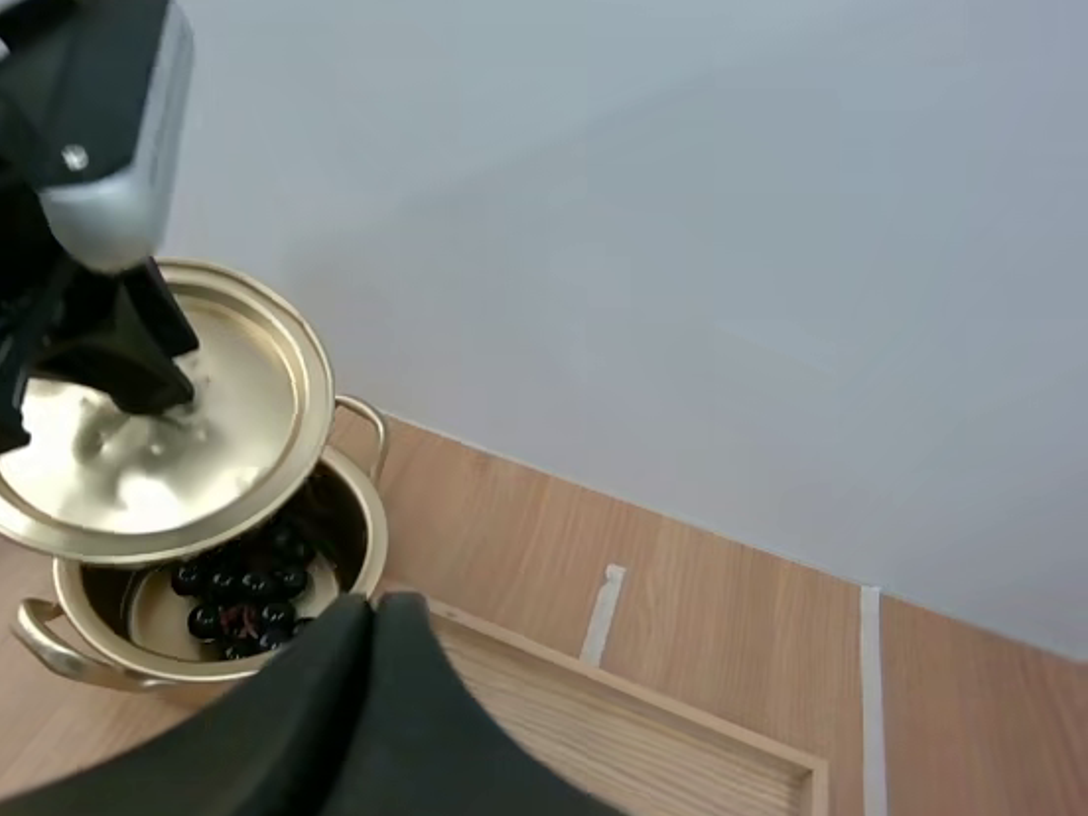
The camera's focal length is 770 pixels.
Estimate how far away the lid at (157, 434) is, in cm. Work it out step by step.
Real size ≈ 16.1 cm
Edges: (23, 542), (301, 320)
Size in pixels = √((301 - 23)² + (542 - 320)²) = 356 px
Distance from the camera = focal length · real size / size in pixels = 770 · 16.1 / 356 = 34.8 cm
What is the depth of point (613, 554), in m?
0.50
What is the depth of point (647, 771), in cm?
39.3
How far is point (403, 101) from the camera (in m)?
0.41
